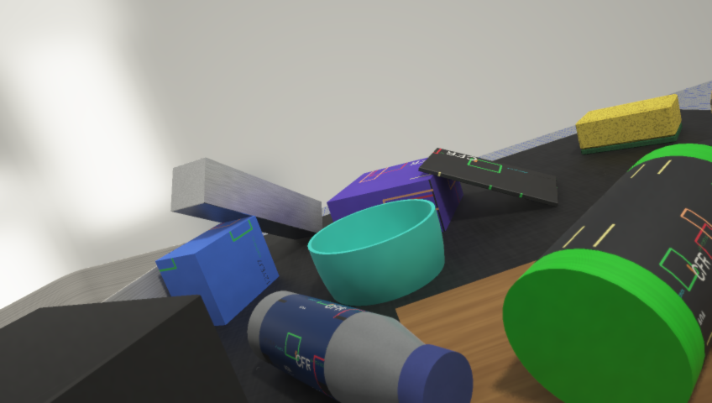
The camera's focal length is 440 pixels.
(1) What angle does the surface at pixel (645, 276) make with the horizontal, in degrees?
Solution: Approx. 37 deg.
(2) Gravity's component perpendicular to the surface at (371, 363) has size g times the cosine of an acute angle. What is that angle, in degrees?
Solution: Approx. 45 deg.
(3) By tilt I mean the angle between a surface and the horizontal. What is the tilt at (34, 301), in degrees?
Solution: Approx. 90 deg.
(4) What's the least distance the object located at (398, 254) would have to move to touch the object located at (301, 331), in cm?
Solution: Approx. 3.4 cm.
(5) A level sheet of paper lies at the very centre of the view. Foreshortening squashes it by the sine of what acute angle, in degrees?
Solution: Approx. 13 deg.
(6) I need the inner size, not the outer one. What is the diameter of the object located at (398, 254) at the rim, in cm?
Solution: Approx. 9.7 cm.
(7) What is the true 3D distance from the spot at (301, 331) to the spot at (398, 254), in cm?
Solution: Approx. 9.9 cm.
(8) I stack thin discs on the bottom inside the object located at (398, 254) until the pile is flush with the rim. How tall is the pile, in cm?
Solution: Approx. 4.0 cm.
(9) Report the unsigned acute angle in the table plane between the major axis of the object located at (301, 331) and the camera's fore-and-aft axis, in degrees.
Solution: Approx. 37 deg.
